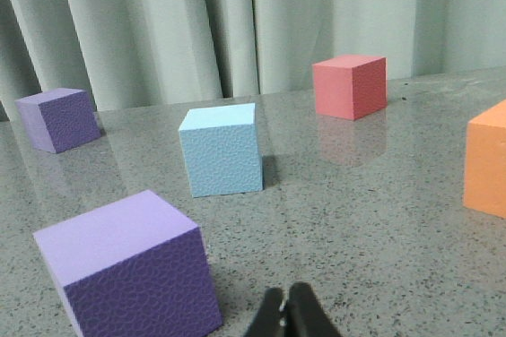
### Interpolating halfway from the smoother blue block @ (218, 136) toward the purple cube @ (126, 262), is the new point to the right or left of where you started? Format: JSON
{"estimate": "left"}

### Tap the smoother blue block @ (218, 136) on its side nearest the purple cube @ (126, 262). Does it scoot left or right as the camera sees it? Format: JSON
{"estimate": "right"}

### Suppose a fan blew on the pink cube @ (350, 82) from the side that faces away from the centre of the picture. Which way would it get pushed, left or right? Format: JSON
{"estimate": "left"}

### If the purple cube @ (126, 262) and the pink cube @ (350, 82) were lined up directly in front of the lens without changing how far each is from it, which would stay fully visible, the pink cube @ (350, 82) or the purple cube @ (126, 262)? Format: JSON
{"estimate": "the purple cube"}

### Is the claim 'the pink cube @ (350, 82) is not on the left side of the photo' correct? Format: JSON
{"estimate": "yes"}

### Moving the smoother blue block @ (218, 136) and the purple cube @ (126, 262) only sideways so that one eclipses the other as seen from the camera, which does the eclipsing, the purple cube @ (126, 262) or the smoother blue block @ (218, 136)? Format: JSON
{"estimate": "the purple cube"}

